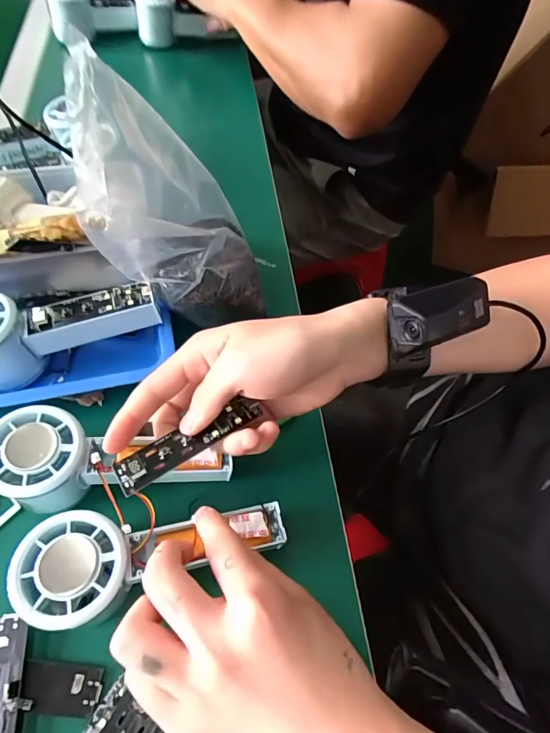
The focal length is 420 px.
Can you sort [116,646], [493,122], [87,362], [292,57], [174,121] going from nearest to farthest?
[116,646] < [87,362] < [292,57] < [174,121] < [493,122]

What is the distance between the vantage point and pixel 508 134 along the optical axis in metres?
1.053

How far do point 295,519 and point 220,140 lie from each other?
1.856ft

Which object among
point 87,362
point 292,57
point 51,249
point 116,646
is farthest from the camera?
point 292,57

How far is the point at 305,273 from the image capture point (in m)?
0.842

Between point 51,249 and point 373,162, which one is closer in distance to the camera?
point 51,249

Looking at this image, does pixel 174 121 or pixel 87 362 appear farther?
pixel 174 121

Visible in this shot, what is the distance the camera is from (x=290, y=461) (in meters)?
0.316

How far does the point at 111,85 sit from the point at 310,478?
0.967 ft

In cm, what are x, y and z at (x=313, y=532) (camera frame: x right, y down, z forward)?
(2.7, 11.5, 29.3)

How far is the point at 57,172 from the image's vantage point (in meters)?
0.389

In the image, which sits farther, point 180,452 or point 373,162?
point 373,162

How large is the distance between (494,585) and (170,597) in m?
0.251

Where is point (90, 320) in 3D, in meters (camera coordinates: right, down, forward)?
(-0.138, -0.034, 0.316)

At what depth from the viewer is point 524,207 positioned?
1092mm

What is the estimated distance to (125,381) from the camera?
318 mm

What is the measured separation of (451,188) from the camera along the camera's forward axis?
46.06 inches

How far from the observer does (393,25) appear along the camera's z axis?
38.3cm

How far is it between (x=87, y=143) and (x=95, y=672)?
0.996 ft

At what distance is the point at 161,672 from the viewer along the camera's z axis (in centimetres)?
18.2

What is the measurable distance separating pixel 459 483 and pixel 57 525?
0.307 metres

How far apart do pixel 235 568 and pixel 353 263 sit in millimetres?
780

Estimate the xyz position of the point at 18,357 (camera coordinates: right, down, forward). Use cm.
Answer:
(-19.8, -0.7, 32.8)
